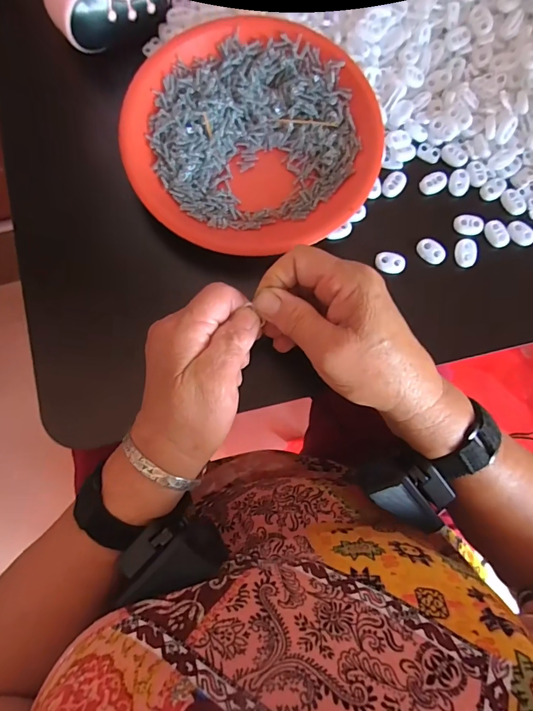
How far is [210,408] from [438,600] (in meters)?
0.148

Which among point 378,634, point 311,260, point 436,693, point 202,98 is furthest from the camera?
point 202,98

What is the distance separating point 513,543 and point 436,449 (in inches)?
3.63

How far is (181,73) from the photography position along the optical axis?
12.46 inches

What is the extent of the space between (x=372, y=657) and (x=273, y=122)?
1.161 feet

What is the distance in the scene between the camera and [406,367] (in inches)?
9.06

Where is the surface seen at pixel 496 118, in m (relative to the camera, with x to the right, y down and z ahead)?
(0.187, -0.193, 0.327)

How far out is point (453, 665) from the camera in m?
0.173

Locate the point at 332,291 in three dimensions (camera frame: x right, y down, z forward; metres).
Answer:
(0.039, -0.037, 0.233)

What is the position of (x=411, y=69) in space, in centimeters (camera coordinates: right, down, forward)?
(11.8, -23.4, 32.8)

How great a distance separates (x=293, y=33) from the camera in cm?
31.7

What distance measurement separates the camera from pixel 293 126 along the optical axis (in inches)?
12.68

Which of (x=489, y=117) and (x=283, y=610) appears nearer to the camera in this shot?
(x=283, y=610)

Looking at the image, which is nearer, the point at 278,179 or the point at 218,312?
the point at 218,312

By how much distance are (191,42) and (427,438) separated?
0.344m

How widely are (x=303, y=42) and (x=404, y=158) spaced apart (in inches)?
4.75

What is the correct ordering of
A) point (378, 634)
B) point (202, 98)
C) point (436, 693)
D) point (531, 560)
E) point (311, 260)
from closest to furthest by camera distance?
point (436, 693)
point (378, 634)
point (311, 260)
point (531, 560)
point (202, 98)

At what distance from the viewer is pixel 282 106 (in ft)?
1.059

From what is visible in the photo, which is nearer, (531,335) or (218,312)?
(218,312)

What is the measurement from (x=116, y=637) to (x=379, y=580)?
133 mm

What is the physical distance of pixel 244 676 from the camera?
17.4 cm

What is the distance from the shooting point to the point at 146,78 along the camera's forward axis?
31.1cm

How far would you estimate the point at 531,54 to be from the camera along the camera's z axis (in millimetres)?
312
